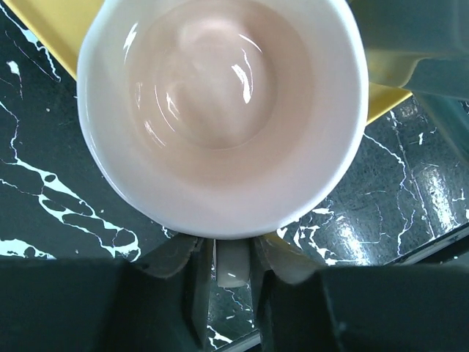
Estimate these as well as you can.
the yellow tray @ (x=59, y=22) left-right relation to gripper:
Left
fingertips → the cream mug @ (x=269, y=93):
6.4 centimetres
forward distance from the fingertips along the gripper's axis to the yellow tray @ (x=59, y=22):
7.3 centimetres
